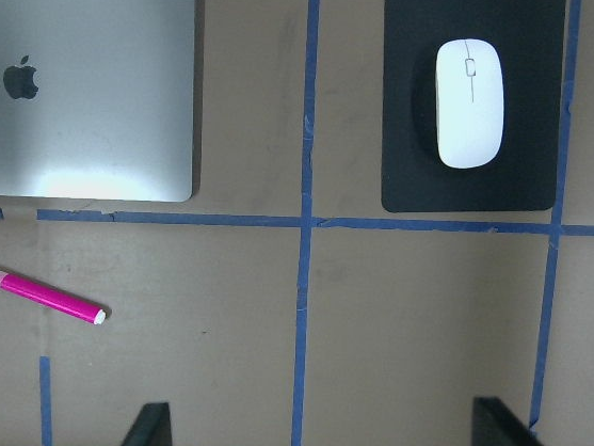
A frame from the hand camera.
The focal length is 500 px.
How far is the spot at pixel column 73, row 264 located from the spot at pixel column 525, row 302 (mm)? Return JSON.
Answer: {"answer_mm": 435}
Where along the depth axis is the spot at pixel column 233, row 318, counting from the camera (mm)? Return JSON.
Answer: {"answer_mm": 473}
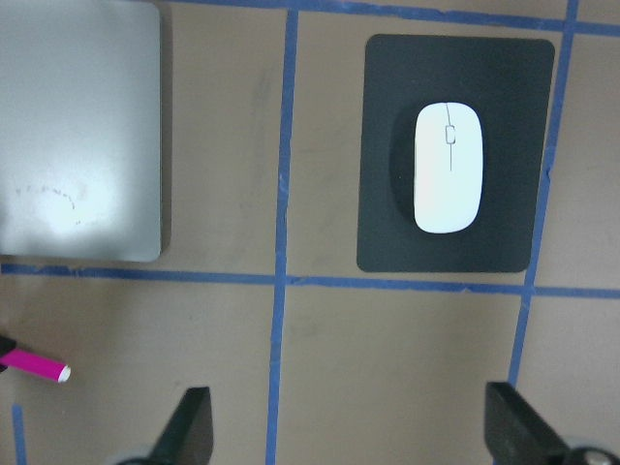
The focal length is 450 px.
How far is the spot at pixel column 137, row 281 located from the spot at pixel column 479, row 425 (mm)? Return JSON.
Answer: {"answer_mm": 373}
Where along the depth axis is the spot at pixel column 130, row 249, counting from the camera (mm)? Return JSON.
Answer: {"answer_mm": 407}
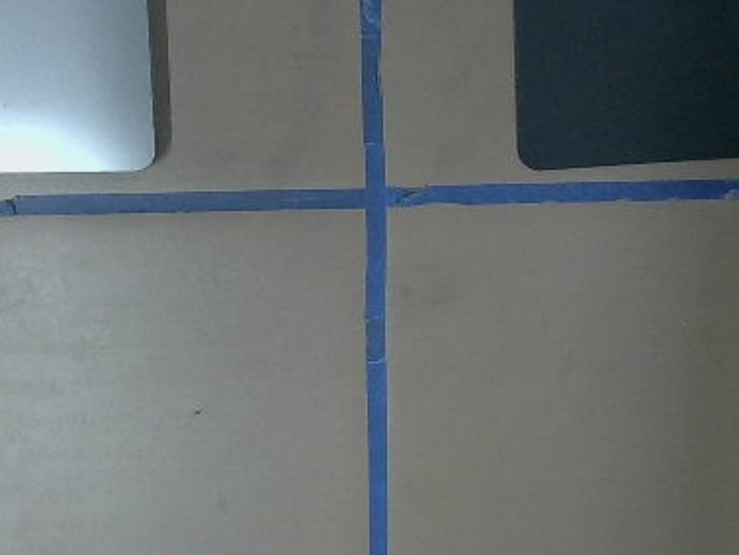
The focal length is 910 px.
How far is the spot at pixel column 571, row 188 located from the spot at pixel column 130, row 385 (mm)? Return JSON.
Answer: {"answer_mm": 245}
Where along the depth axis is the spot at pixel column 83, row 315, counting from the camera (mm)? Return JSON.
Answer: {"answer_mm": 457}
